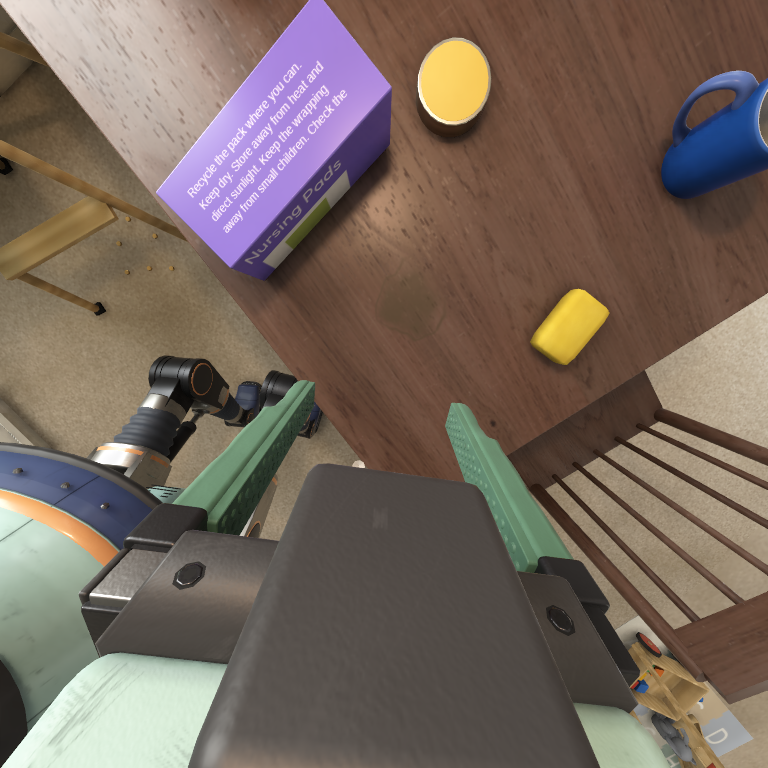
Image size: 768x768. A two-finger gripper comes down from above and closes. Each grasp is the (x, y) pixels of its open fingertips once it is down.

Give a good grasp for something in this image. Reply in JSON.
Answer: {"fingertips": [[411, 100], [485, 114]]}

